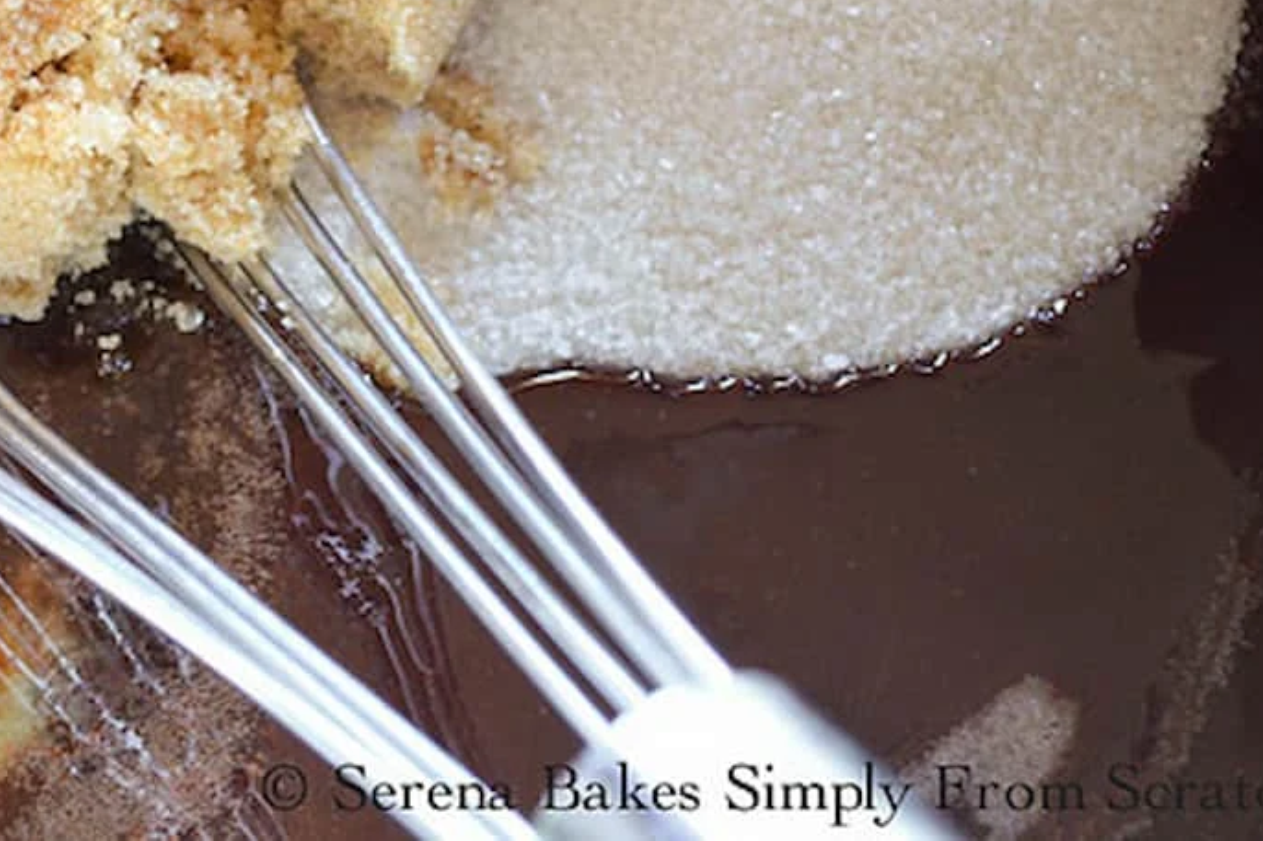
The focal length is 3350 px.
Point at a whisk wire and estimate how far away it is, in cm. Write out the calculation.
Position in the image: (509, 444)
Edge pixels: (310, 107), (685, 678)
Span in the image = √((685 - 310)² + (678 - 107)²) = 683 px
Physical span ≈ 5.7 cm
Depth = focal length · physical span / span in the image = 3350 · 5.7 / 683 = 28.0 cm
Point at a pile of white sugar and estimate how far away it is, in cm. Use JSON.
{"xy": [825, 11], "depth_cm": 30.2}
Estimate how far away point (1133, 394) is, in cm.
30.7
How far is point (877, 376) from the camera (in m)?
0.303
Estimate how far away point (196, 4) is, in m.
0.290
